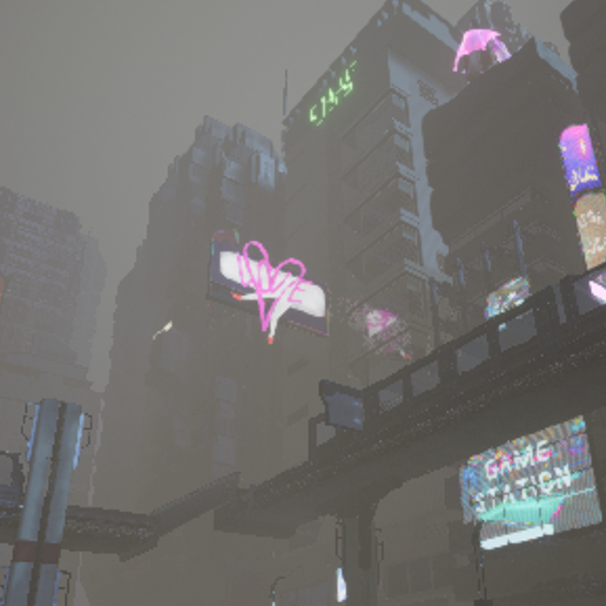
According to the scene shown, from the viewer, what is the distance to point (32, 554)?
3432cm

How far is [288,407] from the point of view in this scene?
7331 centimetres

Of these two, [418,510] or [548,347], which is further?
[418,510]

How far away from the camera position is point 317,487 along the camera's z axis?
4054 centimetres

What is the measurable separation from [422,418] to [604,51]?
96.5ft

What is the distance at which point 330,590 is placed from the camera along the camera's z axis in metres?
57.3

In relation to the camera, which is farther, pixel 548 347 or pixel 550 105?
pixel 550 105

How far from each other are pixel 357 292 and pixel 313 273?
1019cm

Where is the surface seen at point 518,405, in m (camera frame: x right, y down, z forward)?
(10.06, 4.84, 29.92)

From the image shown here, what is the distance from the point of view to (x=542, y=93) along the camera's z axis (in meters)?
49.3

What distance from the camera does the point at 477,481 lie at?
41.3 metres

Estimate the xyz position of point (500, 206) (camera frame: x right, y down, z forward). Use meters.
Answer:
(14.92, -6.92, 50.29)

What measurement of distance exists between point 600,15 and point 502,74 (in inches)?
319

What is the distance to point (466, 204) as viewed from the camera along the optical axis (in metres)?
51.8

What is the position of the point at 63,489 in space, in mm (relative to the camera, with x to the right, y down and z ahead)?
(-12917, 10402, 36832)

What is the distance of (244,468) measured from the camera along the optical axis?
254 feet

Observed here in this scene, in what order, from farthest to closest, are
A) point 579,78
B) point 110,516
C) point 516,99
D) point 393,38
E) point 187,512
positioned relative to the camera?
point 393,38 > point 516,99 > point 579,78 > point 187,512 > point 110,516

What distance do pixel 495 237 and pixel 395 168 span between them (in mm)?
23199

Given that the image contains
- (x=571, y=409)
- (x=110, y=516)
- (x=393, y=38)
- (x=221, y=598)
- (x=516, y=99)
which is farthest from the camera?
(x=393, y=38)

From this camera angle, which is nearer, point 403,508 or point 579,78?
point 579,78

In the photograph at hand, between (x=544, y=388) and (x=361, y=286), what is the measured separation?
40807 millimetres

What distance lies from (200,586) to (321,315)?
35.1 m

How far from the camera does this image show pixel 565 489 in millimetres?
35757
